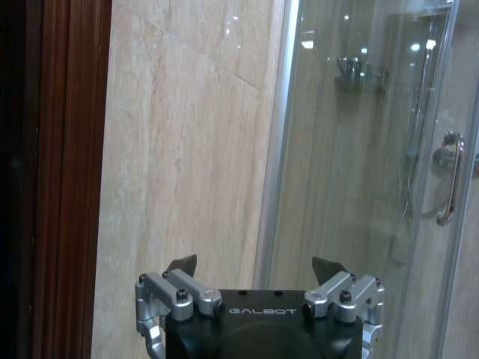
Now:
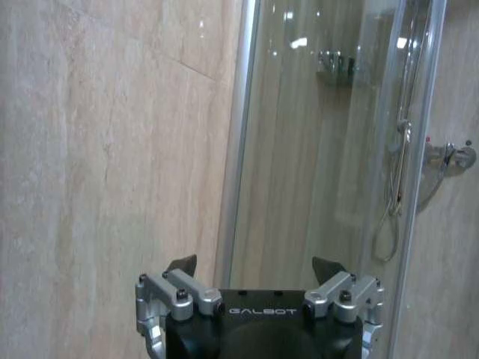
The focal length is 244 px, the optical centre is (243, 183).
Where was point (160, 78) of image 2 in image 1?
[220, 91]
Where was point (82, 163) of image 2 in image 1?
[159, 178]
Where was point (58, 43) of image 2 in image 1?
[146, 61]
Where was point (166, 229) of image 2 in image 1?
[219, 239]
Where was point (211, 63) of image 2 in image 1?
[258, 75]
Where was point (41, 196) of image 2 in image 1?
[127, 213]
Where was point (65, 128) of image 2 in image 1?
[147, 144]
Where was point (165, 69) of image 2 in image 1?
[224, 83]
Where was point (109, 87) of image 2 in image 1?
[182, 102]
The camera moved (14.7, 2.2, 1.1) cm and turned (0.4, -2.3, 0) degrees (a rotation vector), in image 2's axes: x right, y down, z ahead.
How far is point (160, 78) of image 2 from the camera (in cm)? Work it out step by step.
In image 1: (220, 91)
Lens distortion: small, but non-square pixels can throw off triangulation
Depth ≈ 50.8 cm
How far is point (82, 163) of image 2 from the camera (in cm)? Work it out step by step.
In image 1: (159, 178)
Lens distortion: small
Without the rotation = (159, 178) rotated by (-0.4, 2.3, 0) degrees = (170, 180)
Parallax in x = 170 - 82 = 88 px
Pixels from centre = 170 - 243 = -73 px
Depth = (focal length × move right - pixels from centre × move ahead) / parallax = (244 × 14.7 - (-73) × 1.1) / 88 = (3586.8 - (-80.3)) / 88 = 3667.1 / 88 = 41.7 cm
